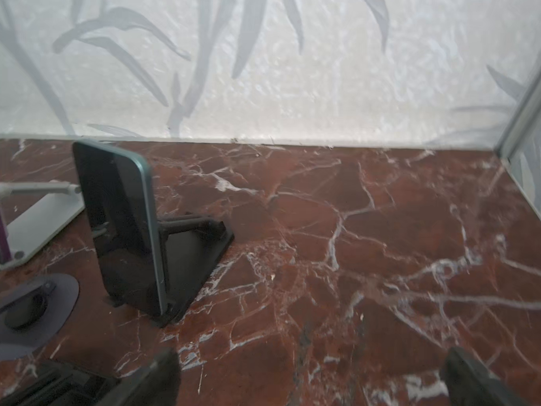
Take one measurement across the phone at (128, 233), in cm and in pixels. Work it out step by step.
Physical size ≈ 14.6 cm
Endpoints: (108, 144), (146, 312)
Apparent size = √((146 - 108)² + (312 - 144)²) = 172 px
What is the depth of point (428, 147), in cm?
45.6
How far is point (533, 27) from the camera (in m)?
0.369
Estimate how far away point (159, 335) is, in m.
0.258
